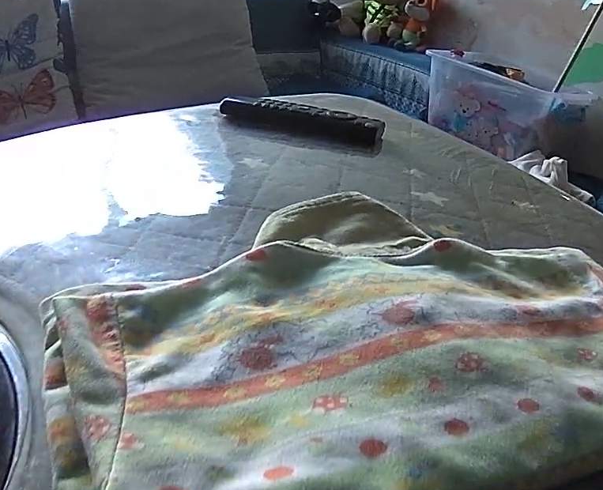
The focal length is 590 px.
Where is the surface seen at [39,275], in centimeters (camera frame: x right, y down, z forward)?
(-14.6, 1.2, 30.8)

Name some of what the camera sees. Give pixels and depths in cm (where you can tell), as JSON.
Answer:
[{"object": "green fleece garment", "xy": [366, 386], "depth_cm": 21.9}, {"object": "clear toy box", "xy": [500, 107]}, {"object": "quilted table cover", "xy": [500, 195], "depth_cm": 49.0}, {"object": "black remote control", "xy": [302, 120], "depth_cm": 57.7}]

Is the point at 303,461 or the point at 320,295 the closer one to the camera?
the point at 303,461

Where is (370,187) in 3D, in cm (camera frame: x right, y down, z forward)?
(5.3, -4.6, 45.8)

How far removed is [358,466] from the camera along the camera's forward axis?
181mm

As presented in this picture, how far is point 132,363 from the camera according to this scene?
22.4 cm

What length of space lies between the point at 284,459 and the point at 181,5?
181.2 cm

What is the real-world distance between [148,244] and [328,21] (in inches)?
76.90

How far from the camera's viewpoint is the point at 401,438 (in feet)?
0.634

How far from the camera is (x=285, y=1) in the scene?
6.682ft

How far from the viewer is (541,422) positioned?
8.20 inches

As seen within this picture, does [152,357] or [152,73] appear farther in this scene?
[152,73]

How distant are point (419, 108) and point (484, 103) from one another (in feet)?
1.019

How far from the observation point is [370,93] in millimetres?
1969

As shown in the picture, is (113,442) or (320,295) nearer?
(113,442)

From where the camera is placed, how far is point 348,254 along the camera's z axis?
0.309 meters

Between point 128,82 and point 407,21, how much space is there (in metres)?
0.948

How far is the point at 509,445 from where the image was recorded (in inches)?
7.78
